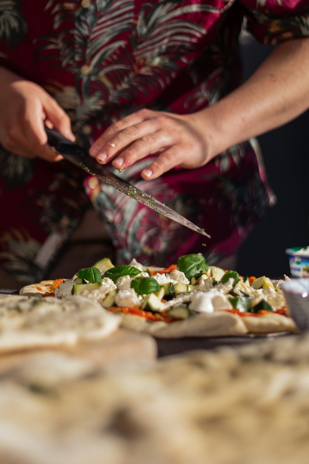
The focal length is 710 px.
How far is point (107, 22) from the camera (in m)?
1.145
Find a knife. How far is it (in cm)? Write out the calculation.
Location: (112, 178)
Endpoints: (45, 129), (209, 236)
Size in pixels = sqrt((209 - 45)^2 + (236 - 129)^2) = 196 px
Real size: about 27.4 cm
Distance = focal length * real size / size in pixels = 710 * 27.4 / 196 = 99.3 cm
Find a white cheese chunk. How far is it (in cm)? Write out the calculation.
Location: (209, 301)
Endpoints: (191, 301), (229, 301)
Size in pixels = 229 - 191 = 38 px
Real size: about 4.4 cm
Distance = focal length * real size / size in pixels = 710 * 4.4 / 38 = 82.2 cm
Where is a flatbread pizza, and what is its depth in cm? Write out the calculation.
Location: (179, 298)
Endpoints: (23, 287), (286, 309)
Size in pixels = sqrt((286 - 23)^2 + (309 - 287)^2) = 264 px
Real size: about 31.8 cm
Distance = focal length * real size / size in pixels = 710 * 31.8 / 264 = 85.5 cm
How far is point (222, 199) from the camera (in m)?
1.285
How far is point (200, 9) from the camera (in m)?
1.154
